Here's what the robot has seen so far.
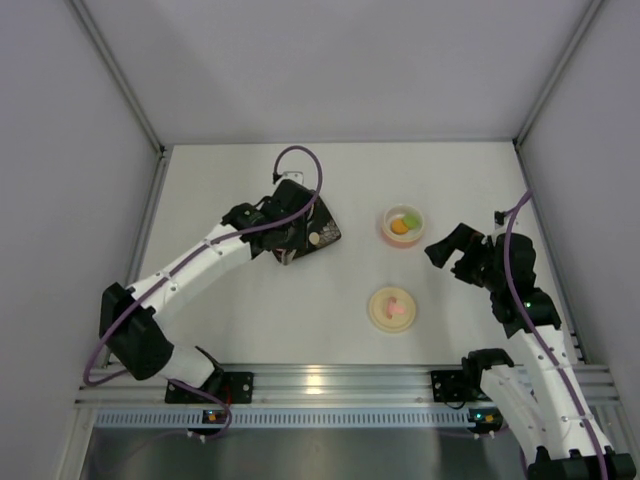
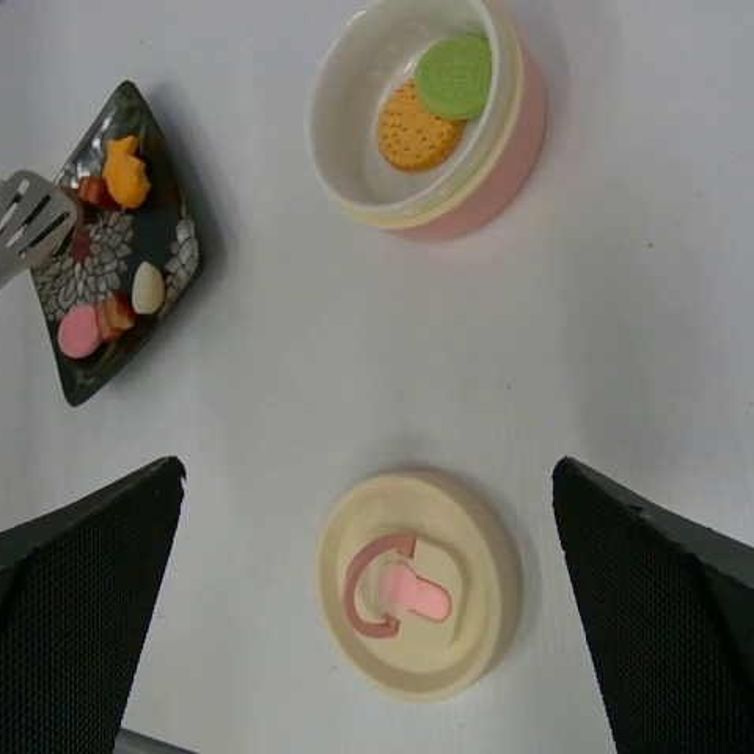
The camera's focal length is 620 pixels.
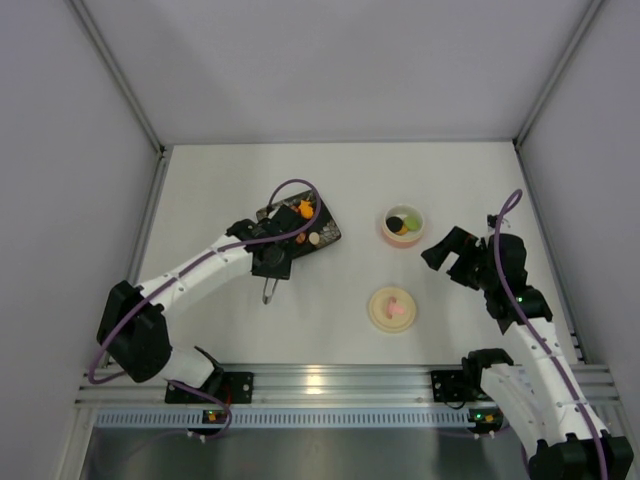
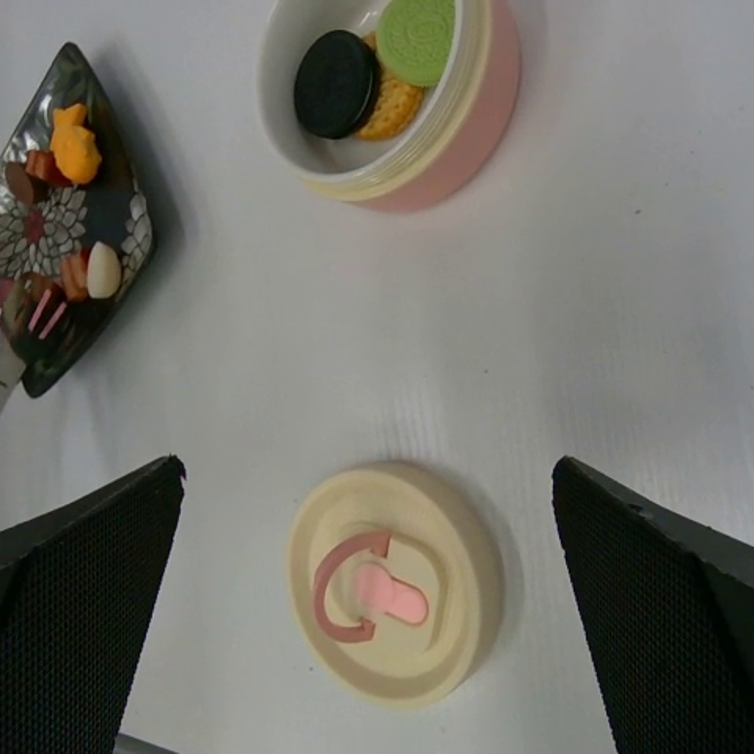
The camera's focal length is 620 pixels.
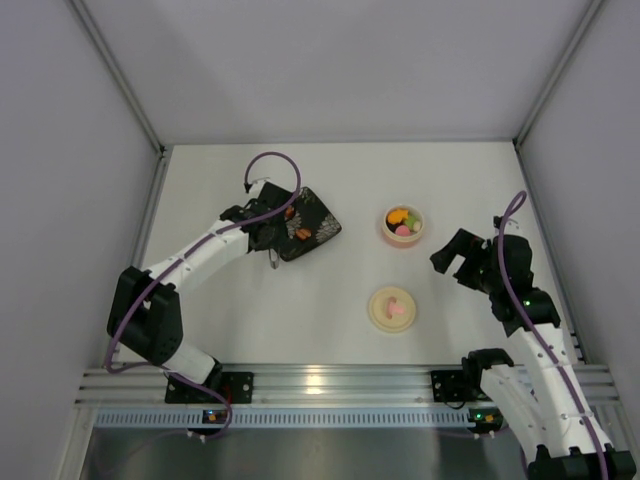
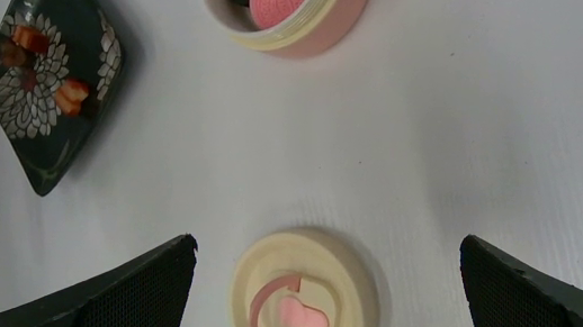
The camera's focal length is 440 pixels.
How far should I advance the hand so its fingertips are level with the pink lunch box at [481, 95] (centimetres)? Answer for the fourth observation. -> 16.0 cm
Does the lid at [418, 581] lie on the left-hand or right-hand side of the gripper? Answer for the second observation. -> right
